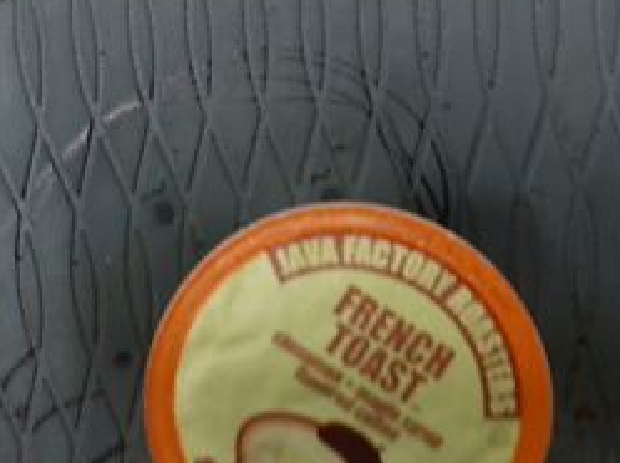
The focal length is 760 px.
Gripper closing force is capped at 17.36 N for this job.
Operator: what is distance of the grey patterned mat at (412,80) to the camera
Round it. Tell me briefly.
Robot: Depth: 5 inches.
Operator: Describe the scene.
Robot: A round coffee pod with an orange rim and a pale yellow-green lid sits at the bottom of the view, partly cut off by the edge. Its label reads Java Factory Roasters French Toast. Behind it is a dark grey surface with raised wavy lines and some scuff marks.
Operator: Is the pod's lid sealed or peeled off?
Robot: The lid looks sealed in place.
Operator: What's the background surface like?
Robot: Dark grey with raised, crisscrossing wavy lines
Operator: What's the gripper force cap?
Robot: The closing force is capped at 17.36 N.
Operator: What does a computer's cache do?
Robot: It keeps frequently used data close at hand so it can be accessed faster.
